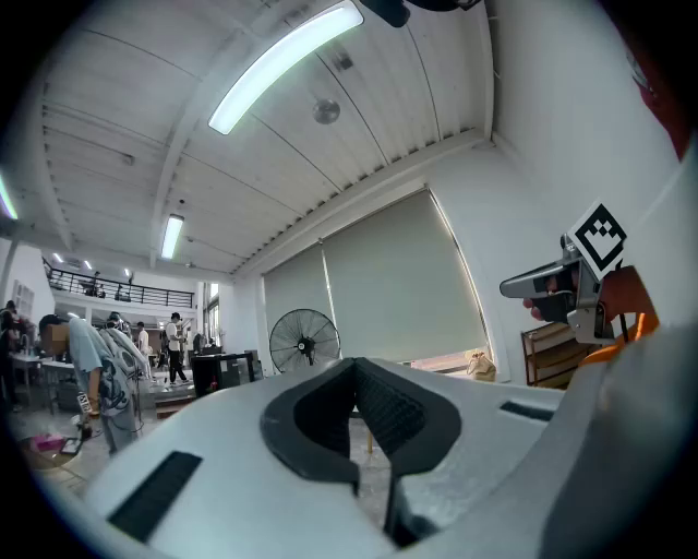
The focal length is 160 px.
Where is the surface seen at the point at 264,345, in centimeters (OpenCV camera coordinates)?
(-172.6, 138.6, 295.3)

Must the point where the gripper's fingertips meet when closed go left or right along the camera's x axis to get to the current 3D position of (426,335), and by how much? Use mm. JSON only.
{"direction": "right", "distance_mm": 812}

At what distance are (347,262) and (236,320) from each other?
3.37 metres

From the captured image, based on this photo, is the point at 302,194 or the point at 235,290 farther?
the point at 235,290

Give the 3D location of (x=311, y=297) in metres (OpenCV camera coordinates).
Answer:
(-0.624, 0.333, 2.570)

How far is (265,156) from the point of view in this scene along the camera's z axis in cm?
139.9

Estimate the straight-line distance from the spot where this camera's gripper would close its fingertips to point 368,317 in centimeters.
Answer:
197.2

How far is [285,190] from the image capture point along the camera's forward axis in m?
1.92

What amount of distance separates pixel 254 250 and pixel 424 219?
3.10 m

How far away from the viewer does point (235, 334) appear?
357.6 centimetres

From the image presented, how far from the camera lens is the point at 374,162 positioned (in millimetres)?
1785

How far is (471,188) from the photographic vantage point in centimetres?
141.6

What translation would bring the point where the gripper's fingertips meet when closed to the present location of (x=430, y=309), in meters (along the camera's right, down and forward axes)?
(0.847, 0.301, 1.546)

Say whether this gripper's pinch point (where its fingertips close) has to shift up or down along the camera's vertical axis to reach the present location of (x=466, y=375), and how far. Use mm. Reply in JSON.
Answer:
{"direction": "down", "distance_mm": 935}

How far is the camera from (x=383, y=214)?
212.7cm

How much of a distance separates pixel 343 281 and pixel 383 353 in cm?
108.3

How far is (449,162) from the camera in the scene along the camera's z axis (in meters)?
1.55

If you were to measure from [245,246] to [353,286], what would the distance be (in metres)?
2.27

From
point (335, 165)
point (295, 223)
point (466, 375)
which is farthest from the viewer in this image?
point (295, 223)

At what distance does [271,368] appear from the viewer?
9.265 ft

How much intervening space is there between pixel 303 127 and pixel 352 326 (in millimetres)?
2313

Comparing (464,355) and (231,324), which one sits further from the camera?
(231,324)

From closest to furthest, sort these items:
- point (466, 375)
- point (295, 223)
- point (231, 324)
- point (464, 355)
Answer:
point (466, 375) → point (464, 355) → point (295, 223) → point (231, 324)

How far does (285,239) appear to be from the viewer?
2.69 m

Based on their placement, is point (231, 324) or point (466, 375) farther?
point (231, 324)

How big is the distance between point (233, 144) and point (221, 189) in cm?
64.9

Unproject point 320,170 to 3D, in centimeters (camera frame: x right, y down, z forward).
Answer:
(-36.7, -127.1, 177.0)
